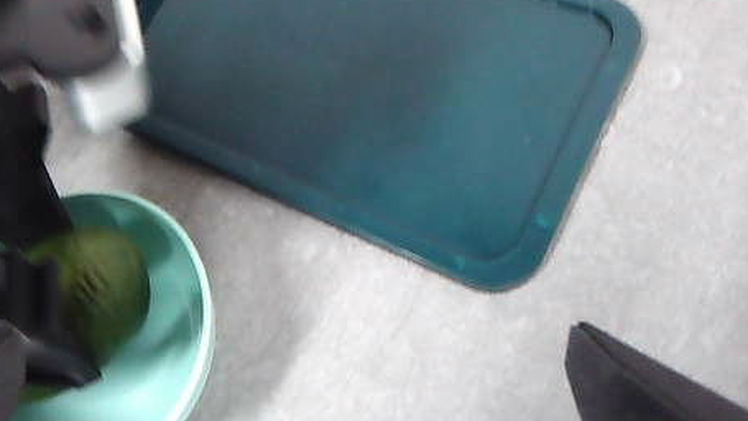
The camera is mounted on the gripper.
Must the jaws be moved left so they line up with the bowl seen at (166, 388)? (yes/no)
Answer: Yes
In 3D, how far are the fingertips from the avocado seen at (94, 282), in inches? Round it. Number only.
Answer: 7
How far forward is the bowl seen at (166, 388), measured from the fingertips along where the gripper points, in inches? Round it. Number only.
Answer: 7
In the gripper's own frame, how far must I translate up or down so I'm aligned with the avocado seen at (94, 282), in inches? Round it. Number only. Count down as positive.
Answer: 3
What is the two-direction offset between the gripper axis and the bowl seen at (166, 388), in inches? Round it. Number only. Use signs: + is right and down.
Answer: -2, 5
